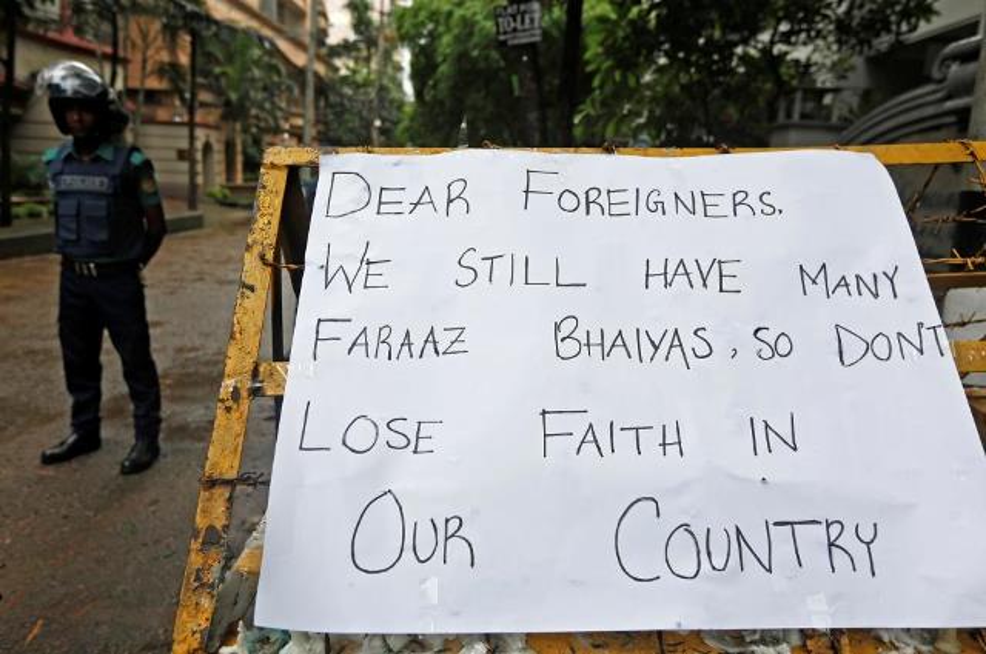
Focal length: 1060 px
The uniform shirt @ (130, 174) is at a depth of 4.50 m.
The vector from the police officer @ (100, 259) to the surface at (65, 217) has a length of 0.23 m.
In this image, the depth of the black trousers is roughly 4.59 m.
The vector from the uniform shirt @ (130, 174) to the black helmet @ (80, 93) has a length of 0.39 m.
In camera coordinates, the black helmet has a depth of 4.30 m.
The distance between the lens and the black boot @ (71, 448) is 4.73 m.
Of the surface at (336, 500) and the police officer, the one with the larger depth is the police officer.
